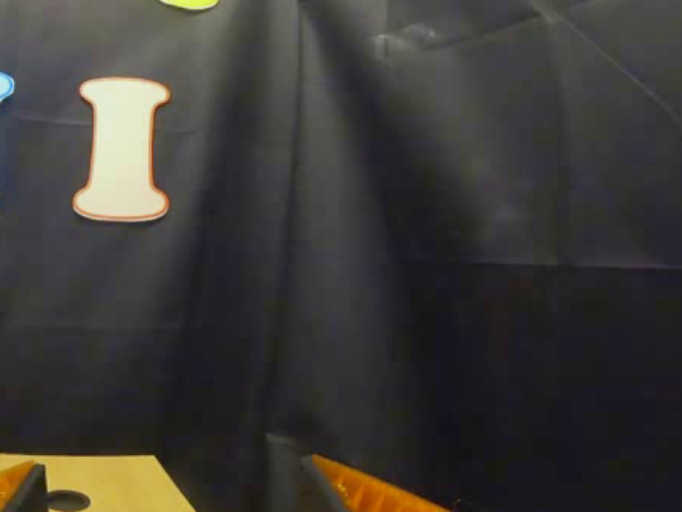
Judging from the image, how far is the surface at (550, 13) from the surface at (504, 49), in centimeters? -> about 11 cm
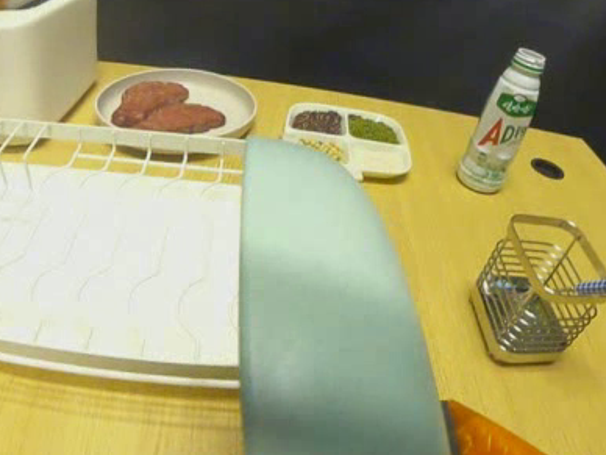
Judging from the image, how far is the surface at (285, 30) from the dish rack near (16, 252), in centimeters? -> about 64 cm
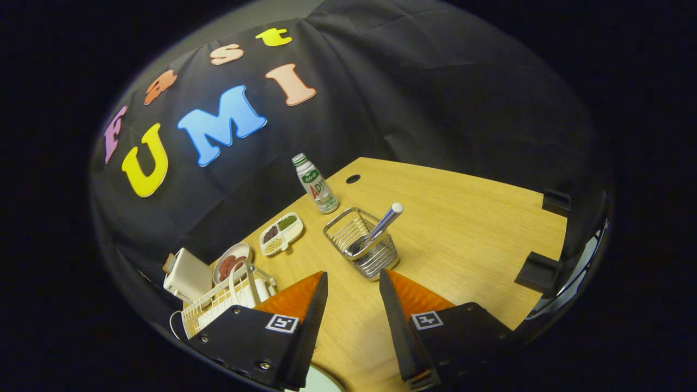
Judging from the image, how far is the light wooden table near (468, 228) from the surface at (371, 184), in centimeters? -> about 38 cm
